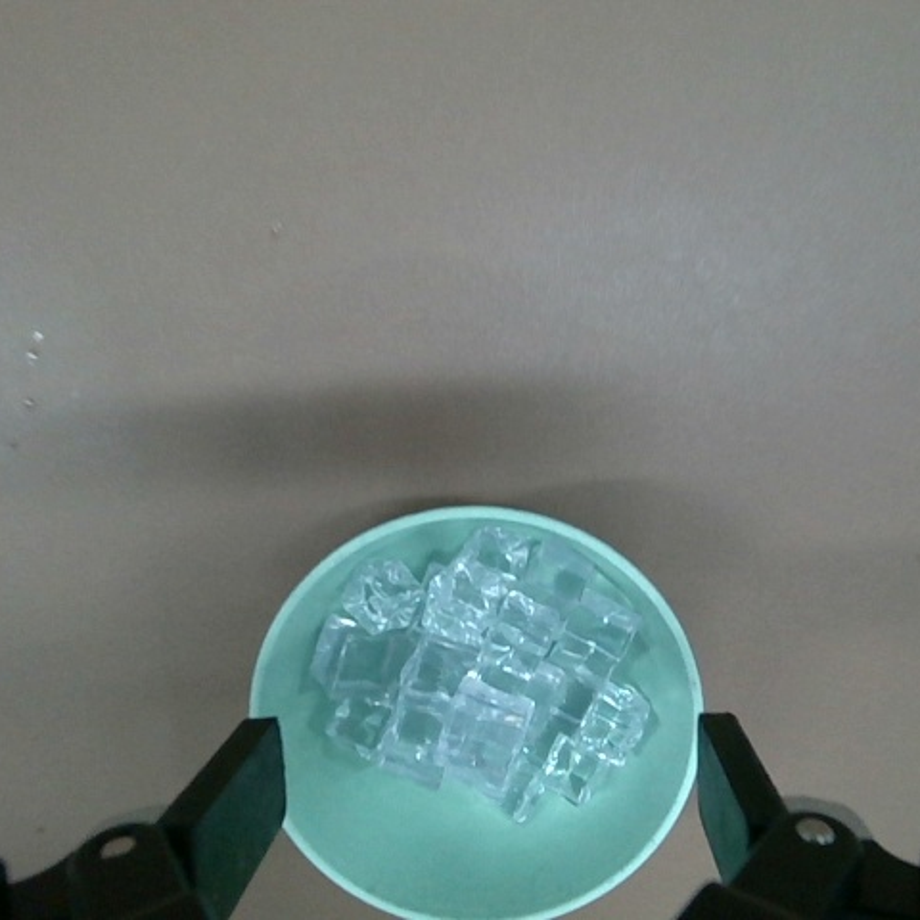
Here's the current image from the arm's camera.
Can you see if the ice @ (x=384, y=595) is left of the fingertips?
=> Yes
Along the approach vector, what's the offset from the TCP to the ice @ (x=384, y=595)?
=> Approximately 6.9 cm
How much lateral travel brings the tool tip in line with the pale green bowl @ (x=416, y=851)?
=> Left: 2.9 cm
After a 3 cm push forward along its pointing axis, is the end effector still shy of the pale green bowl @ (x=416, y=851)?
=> Yes
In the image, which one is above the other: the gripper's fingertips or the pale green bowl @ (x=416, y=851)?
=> The gripper's fingertips
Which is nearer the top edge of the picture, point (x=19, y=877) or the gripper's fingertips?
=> The gripper's fingertips
